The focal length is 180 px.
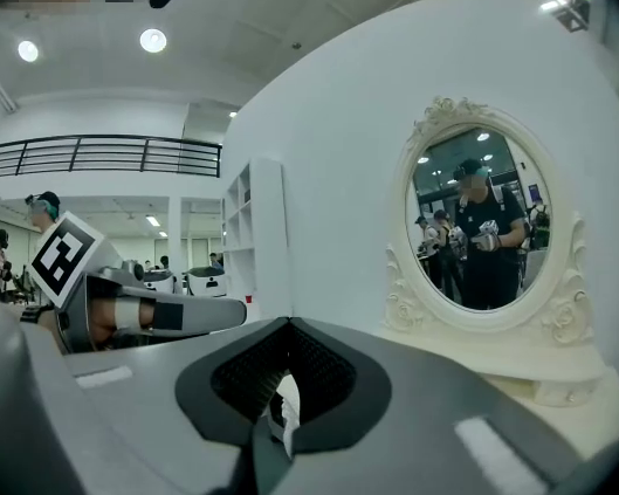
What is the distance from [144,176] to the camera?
7.549ft

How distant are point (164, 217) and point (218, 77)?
3.56 meters

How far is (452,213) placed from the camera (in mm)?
486

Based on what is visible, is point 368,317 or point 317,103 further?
point 317,103

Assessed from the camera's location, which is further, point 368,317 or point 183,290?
point 183,290

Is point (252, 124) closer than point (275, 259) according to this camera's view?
No

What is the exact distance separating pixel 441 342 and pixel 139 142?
4704mm

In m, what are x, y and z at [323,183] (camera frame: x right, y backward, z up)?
(0.081, -0.945, 0.356)

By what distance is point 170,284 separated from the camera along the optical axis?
1903 mm

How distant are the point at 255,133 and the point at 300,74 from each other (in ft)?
2.80

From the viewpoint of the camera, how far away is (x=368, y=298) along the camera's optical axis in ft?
2.53

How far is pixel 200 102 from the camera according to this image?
2854 millimetres

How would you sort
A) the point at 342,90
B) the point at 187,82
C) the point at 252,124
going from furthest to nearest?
the point at 187,82, the point at 252,124, the point at 342,90

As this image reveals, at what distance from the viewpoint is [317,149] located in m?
0.96

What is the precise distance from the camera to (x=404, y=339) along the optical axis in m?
0.54

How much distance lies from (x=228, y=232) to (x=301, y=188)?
36.57 inches

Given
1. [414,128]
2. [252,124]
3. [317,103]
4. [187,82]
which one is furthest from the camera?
[187,82]

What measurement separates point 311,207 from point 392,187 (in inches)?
20.71

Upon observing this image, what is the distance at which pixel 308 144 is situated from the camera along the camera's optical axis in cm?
101.7

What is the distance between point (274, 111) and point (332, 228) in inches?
50.83

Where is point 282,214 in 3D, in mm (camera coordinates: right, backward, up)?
(-190, -1229, 232)

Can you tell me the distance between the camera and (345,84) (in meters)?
0.73

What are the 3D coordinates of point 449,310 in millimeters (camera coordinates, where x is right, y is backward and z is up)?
(431, -463, -198)
